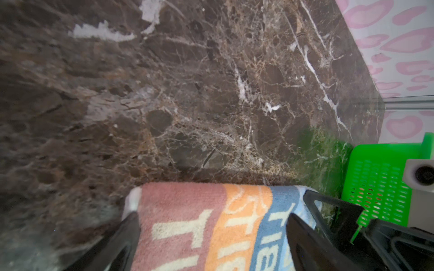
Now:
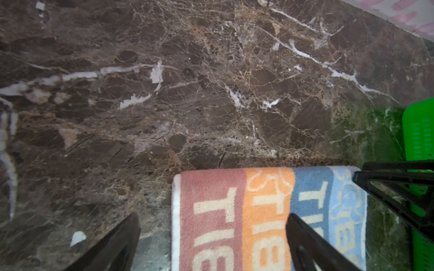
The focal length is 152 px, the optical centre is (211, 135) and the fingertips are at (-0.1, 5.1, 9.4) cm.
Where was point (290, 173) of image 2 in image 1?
[268, 194]
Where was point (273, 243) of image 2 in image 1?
[234, 265]
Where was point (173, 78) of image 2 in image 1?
[174, 26]
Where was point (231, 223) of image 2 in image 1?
[197, 249]
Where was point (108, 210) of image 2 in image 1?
[13, 206]
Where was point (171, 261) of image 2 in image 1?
out of view
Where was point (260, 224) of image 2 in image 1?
[226, 247]
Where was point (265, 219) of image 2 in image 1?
[233, 241]
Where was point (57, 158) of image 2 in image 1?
out of view
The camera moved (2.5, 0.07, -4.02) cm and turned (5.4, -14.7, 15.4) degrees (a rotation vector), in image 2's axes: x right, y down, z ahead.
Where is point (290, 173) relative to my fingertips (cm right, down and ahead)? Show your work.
In image 1: (268, 194)
Lens distortion: small
With the camera's turn undone = (268, 194) rotated by (-5.4, 14.7, -15.4) degrees = (342, 195)
Disparity in x = 342 - 290 = 52 px
Pixels from centre = 342 - 211 = 131 px
Depth = (focal length * move right - pixels from centre * move ahead) / disparity = (152 * 2.5 - 131 * (-4.02)) / 52 = (380 - (-526.62)) / 52 = 906.62 / 52 = 17.4 cm
Right of the camera ~ 9.0 cm
Down from the camera ~ 4.1 cm
Offset = (right, down, depth) - fingertips = (9.0, 4.1, 17.4) - (-0.1, 5.1, 9.4) = (9.1, -1.0, 8.0) cm
Would closing now pinch that exact spot? no
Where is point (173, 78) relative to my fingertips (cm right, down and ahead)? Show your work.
In image 1: (174, 26)
Lens distortion: small
With the camera's turn undone = (174, 26) rotated by (-5.4, 14.7, -15.4) degrees = (191, 58)
Disparity in y = 58 - 78 = -20 px
Pixels from centre = 58 - 135 = -77 px
Depth = (focal length * move down - pixels from centre * move ahead) / disparity = (152 * 0.07 - (-77) * (-4.02)) / (-20) = (10.64 - 309.54) / (-20) = -298.9 / (-20) = 14.9 cm
Right of the camera ~ -3.7 cm
Down from the camera ~ -5.2 cm
Offset = (right, down, depth) - fingertips = (-3.7, -5.2, 14.9) - (-0.1, 5.1, 9.4) = (-3.6, -10.3, 5.5) cm
Would closing now pinch that exact spot? no
